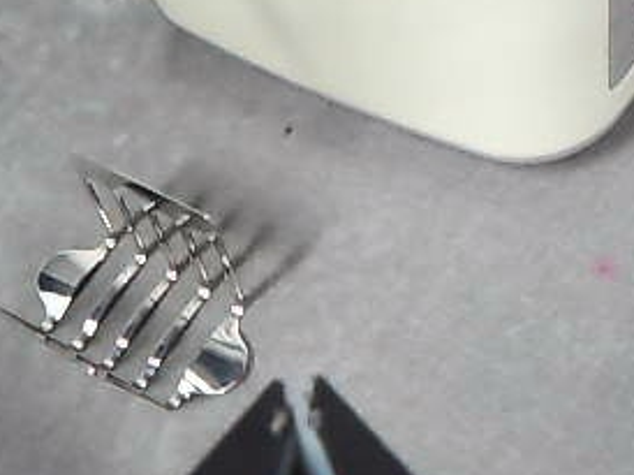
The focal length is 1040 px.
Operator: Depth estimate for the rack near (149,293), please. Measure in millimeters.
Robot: 470
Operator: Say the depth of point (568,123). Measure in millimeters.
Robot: 414
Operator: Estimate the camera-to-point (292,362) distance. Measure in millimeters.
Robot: 438
